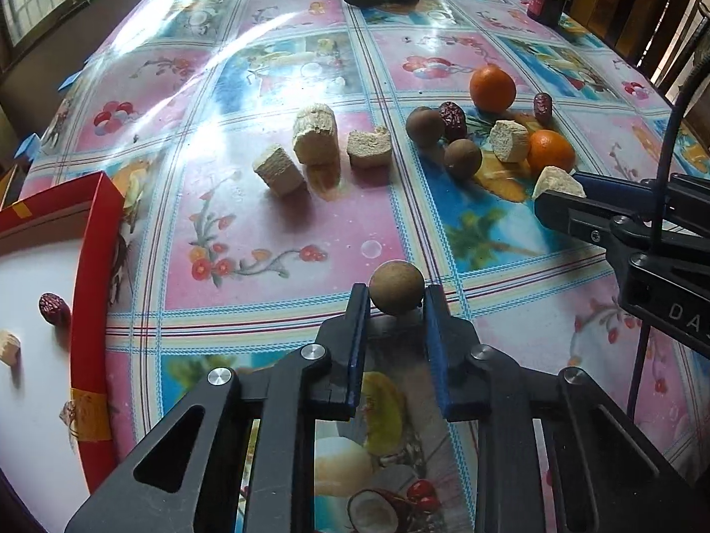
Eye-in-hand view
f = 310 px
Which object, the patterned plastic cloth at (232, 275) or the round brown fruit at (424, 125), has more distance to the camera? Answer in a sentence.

When the patterned plastic cloth at (232, 275) and the round brown fruit at (424, 125) are compared by camera distance, the farther is the round brown fruit.

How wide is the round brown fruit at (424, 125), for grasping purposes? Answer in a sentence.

The round brown fruit at (424, 125) measures 2.3 centimetres across.

